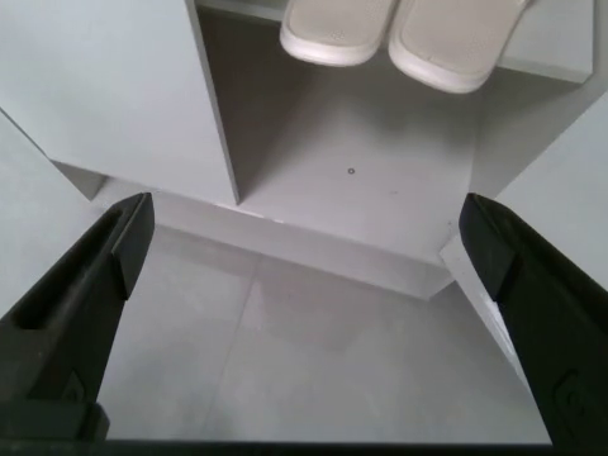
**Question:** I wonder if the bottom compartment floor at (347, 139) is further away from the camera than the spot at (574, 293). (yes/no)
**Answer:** yes

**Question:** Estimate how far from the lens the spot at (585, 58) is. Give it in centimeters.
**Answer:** It's roughly 29.0 centimeters from the lens.

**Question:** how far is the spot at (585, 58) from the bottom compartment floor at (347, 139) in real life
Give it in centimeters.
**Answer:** Close to 26.9 centimeters.

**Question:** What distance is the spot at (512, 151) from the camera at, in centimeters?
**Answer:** Maybe 39.2 centimeters.

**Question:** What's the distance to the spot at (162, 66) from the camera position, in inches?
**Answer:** The camera is 11.7 inches from the spot at (162, 66).

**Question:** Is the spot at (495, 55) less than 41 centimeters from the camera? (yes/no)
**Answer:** yes

